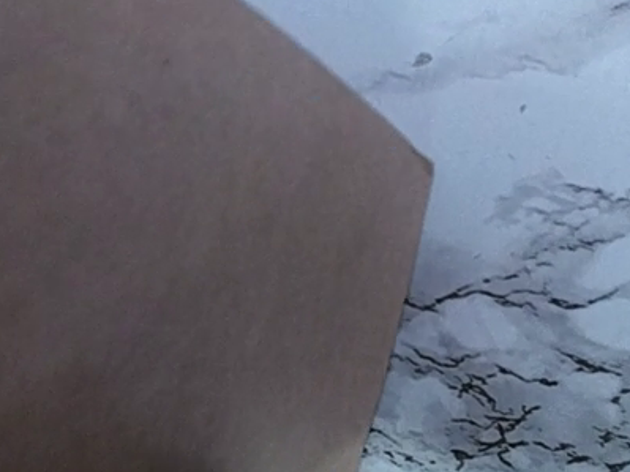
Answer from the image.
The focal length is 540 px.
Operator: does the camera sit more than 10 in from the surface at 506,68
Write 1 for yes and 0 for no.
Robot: 0
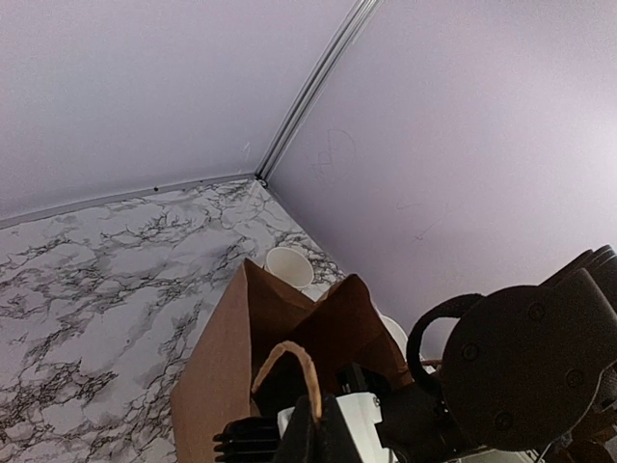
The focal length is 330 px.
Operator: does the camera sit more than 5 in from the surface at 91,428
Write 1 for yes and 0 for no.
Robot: 1
